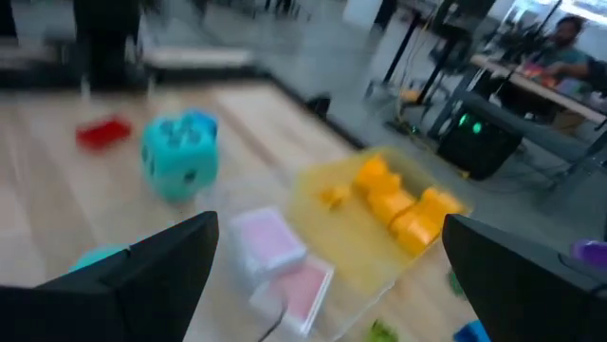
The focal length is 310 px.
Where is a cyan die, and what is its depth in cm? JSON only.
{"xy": [180, 155], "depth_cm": 36.9}
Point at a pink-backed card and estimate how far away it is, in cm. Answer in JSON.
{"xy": [275, 250], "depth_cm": 34.7}
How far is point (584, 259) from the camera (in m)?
0.38
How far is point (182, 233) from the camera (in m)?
0.09
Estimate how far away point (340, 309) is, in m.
0.36
